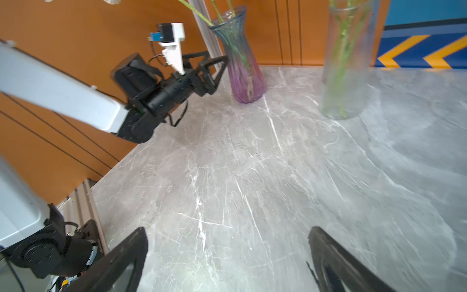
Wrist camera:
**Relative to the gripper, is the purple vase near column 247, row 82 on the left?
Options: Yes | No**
No

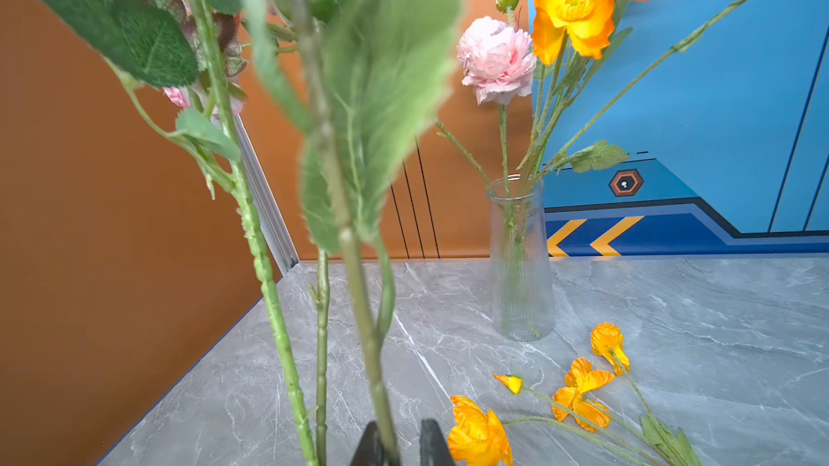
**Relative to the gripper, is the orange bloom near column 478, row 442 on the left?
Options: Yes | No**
No

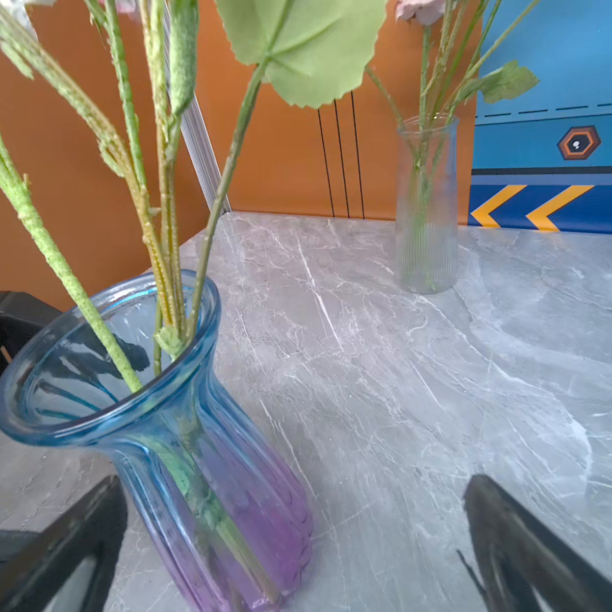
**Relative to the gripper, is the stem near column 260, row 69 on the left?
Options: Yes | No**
Yes

